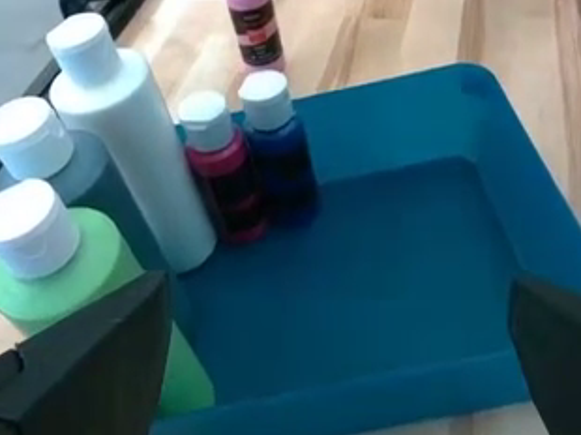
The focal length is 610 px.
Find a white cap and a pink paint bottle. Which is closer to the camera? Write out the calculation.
White cap: at (29, 233), depth ≈ 19.1 cm
Pink paint bottle: at (216, 147), depth ≈ 32.6 cm
Depths: 19.1 < 32.6
Answer: white cap
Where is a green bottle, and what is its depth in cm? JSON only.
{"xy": [62, 254], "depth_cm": 20.5}
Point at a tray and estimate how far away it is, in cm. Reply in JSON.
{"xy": [345, 325], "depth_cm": 33.3}
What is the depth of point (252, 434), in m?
0.270
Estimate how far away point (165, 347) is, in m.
0.104
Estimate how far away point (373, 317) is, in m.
0.332
